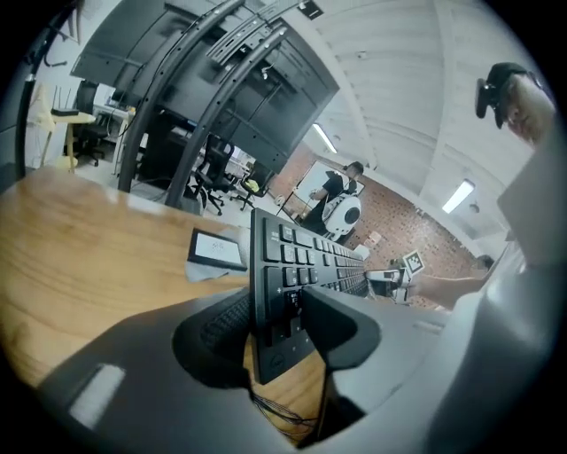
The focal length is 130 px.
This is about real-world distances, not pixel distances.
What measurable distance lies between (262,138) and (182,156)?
34.8cm

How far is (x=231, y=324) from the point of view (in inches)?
2.61

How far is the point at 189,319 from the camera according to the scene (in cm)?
4.7

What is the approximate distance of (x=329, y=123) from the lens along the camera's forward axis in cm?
285.3

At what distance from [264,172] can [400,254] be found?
370.3 centimetres

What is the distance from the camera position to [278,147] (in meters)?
0.623

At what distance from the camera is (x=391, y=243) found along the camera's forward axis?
2.672m

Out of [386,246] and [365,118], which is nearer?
[365,118]

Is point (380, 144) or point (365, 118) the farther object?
point (380, 144)

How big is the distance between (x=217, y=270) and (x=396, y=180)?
14.581 ft

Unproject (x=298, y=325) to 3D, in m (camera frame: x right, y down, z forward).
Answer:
(0.015, 0.084, 0.097)

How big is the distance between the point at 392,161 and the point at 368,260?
97.82 inches

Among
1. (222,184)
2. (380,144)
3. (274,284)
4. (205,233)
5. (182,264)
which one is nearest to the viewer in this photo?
(274,284)

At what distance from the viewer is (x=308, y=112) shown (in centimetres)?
56.8

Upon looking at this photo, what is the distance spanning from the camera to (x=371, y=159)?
2937mm

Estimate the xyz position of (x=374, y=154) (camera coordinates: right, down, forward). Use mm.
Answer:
(2420, -1852, 2783)

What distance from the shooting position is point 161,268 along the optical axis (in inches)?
8.03

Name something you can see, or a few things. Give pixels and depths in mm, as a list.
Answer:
- keyboard (284, 275): 101 mm
